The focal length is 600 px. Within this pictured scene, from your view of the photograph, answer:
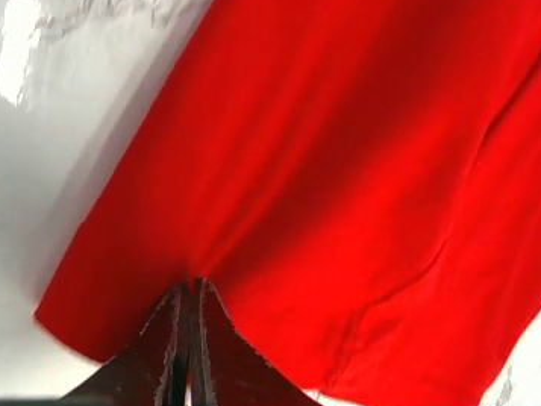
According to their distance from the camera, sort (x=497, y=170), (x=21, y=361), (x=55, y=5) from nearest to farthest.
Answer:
(x=55, y=5) → (x=21, y=361) → (x=497, y=170)

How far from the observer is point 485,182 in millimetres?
225

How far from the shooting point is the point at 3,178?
113 millimetres

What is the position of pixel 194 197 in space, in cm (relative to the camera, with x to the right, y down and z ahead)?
(-1.8, -0.1, 14.0)

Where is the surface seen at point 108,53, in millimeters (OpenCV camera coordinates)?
(-32, -30, 117)

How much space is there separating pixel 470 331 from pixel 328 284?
0.339ft

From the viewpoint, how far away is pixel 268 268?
0.16 meters

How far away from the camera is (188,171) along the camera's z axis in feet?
0.45

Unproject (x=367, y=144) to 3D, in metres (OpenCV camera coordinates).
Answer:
(0.026, -0.016, 0.167)

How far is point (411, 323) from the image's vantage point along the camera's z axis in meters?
0.23

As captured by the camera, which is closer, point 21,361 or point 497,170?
point 21,361

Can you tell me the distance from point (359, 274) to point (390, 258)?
0.48 inches

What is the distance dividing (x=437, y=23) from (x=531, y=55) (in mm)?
59

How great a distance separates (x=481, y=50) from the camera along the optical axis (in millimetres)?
177

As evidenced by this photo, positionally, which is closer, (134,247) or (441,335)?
(134,247)

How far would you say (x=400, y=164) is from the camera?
17.7cm

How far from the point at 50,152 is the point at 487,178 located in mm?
162

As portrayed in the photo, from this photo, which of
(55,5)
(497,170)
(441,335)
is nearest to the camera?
(55,5)

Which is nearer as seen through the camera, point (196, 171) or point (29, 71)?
point (29, 71)

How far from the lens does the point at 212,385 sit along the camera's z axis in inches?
3.26

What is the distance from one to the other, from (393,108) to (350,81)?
0.053 feet

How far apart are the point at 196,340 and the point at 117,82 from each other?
0.181 ft

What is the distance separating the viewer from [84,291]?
0.13m
